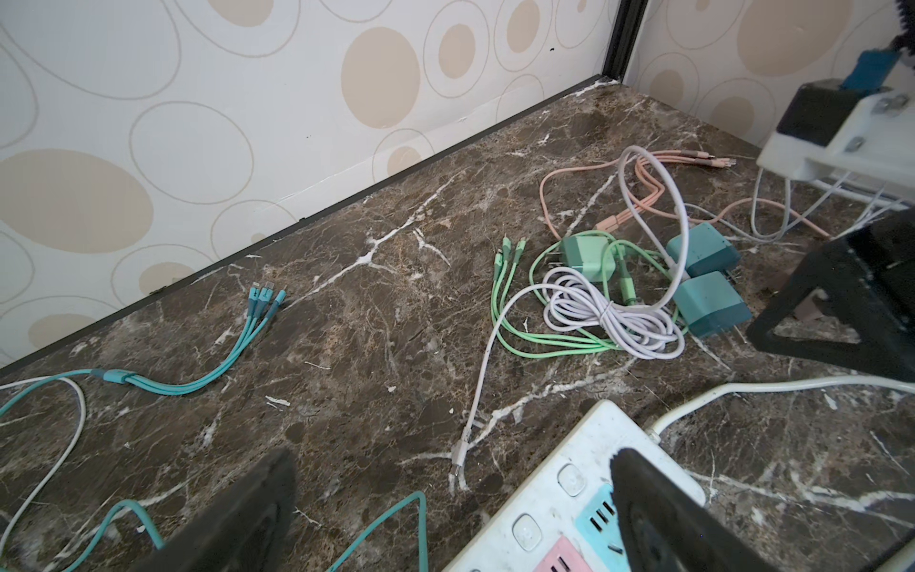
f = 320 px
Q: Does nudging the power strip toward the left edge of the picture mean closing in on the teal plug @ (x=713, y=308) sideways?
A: no
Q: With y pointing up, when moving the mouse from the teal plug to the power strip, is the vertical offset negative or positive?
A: negative
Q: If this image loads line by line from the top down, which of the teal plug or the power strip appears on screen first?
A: the teal plug
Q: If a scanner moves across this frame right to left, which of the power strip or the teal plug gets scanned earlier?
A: the teal plug
